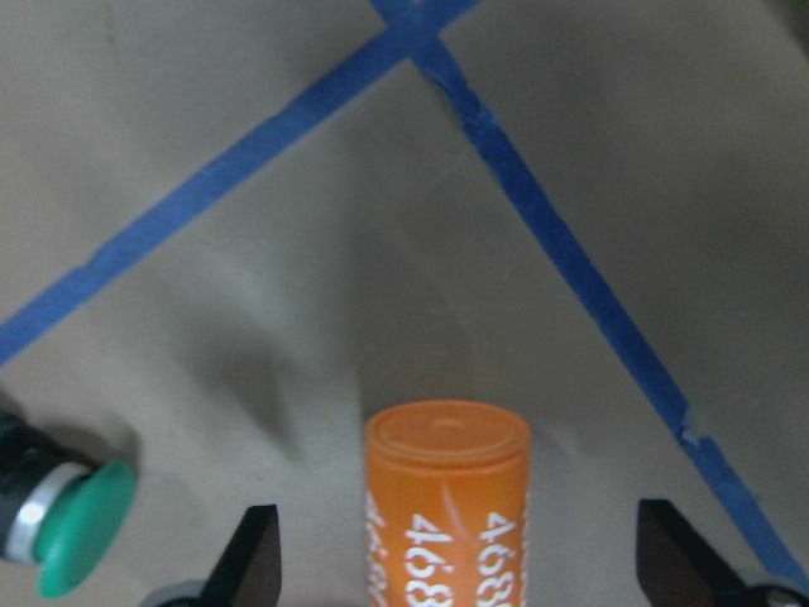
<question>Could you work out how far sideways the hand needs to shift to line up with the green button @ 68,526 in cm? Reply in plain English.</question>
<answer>Probably 10.3 centimeters to the left.</answer>
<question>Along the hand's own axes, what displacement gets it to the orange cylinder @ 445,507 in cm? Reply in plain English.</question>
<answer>About 0.3 centimeters to the left, 0.5 centimeters up and 0.6 centimeters back.</answer>
